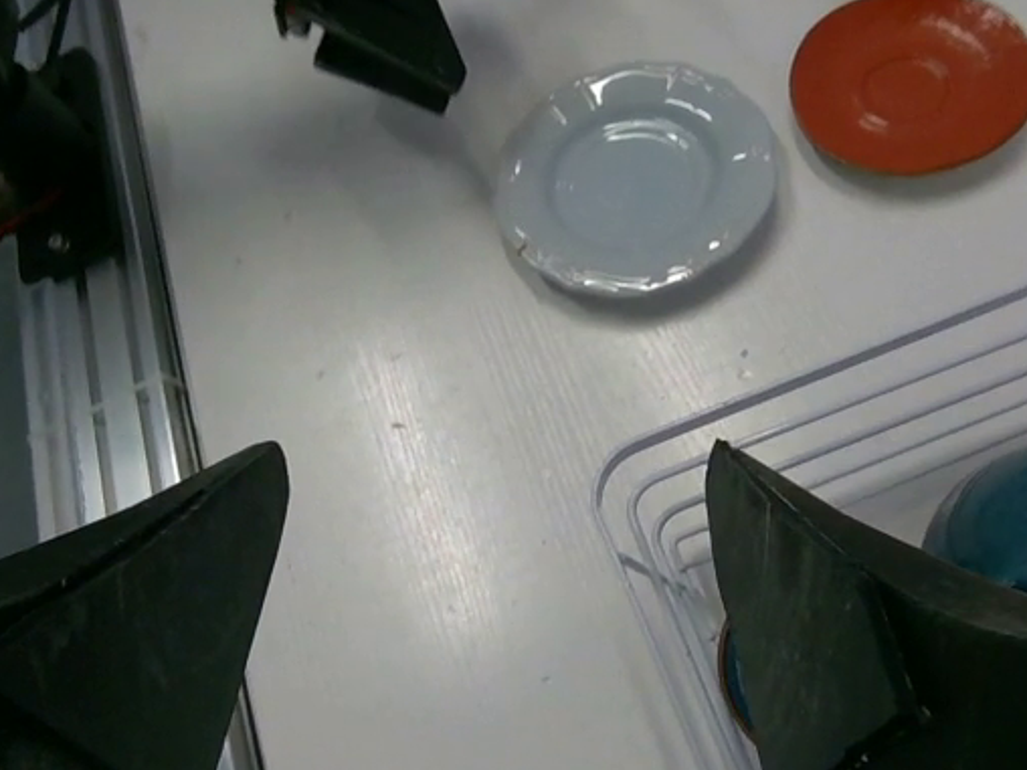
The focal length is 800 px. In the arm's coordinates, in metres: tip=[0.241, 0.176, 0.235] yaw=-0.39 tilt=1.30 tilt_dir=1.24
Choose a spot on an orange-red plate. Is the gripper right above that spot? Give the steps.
Orange-red plate: at (912, 81)
Where the gripper would land: (632, 612)
Gap right in the image ≈ 0.162 m
Gap up in the image ≈ 0.261 m
Image right, in the arm's axes = (cos(yaw), sin(yaw)) = (cos(-0.39), sin(-0.39)) = (0.925, -0.380)
Image up, in the arm's axes = (-sin(yaw), cos(yaw)) = (0.380, 0.925)
Move = gap right × image right + gap up × image up = 0.162 × (0.925, -0.380) + 0.261 × (0.380, 0.925) = (0.249, 0.180) m
New position = tip + move = (0.241, 0.176) + (0.249, 0.180) = (0.490, 0.356) m
Length of the move = √(0.249² + 0.180²) = 0.307 m
Lined up (within 0.02 m)? 0.307 ≥ 0.02, so no
